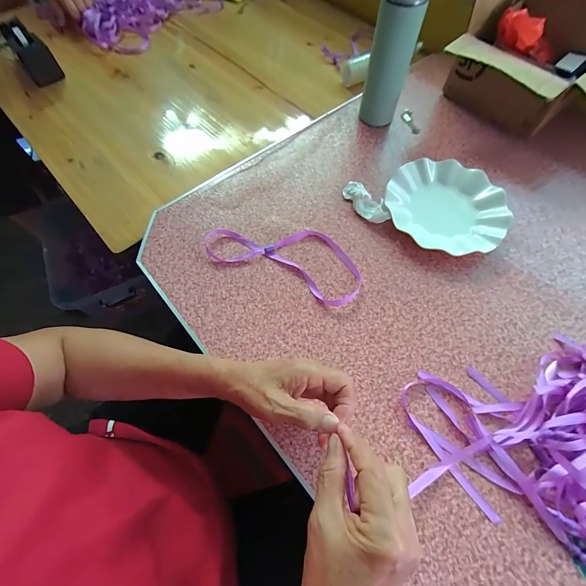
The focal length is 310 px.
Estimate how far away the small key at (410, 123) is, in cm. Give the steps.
Edge pixels: (404, 110), (416, 134)
Real size: about 5.3 cm
Apparent size = sqrt((416 - 404)^2 + (134 - 110)^2) = 27 px
Distance from the camera = focal length * real size / apparent size = 310 * 5.3 / 27 = 60.9 cm
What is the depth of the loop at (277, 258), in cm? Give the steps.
Edge pixels: (206, 234), (358, 294)
Real size: about 24.4 cm
Apparent size = sqrt((358 - 206)^2 + (294 - 234)^2) = 163 px
Distance from the camera = focal length * real size / apparent size = 310 * 24.4 / 163 = 46.4 cm
